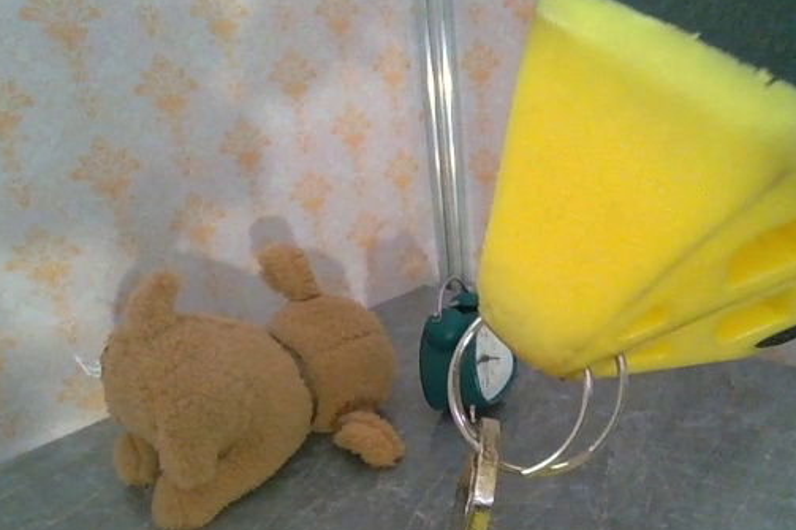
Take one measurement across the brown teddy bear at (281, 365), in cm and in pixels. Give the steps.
Actual size ~ 21.9 cm
Edges: (117, 420), (384, 332)
Size in the image = sqrt((384 - 117)**2 + (420 - 332)**2) = 281 px
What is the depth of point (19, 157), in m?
0.50
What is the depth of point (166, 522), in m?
0.42
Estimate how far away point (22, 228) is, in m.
0.51
